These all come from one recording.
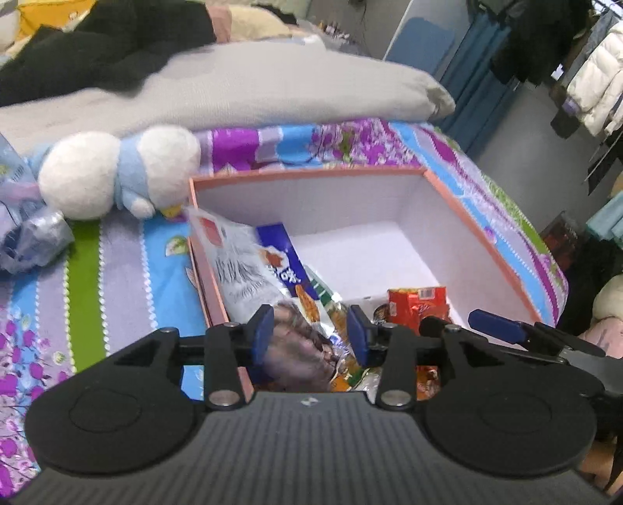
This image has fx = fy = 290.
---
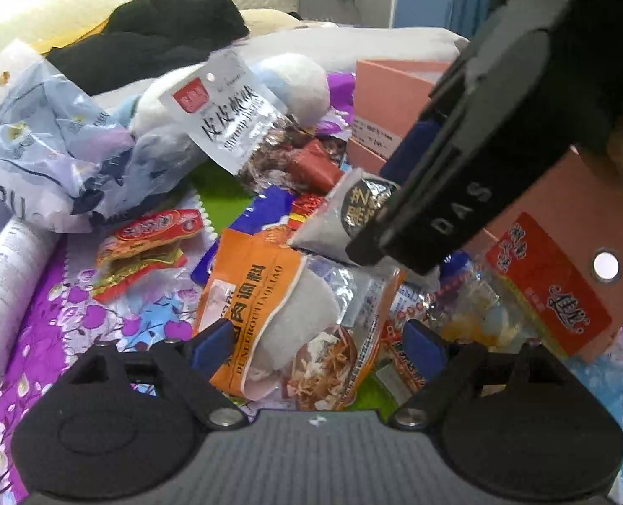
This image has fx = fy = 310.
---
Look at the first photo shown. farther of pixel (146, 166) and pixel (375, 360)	pixel (146, 166)
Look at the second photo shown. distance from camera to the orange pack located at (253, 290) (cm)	16.3
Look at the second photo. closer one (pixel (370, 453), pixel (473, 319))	pixel (370, 453)
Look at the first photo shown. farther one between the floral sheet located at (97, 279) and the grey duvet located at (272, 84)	grey duvet
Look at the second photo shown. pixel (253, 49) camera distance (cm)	61.4
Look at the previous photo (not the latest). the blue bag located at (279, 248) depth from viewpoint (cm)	33.6
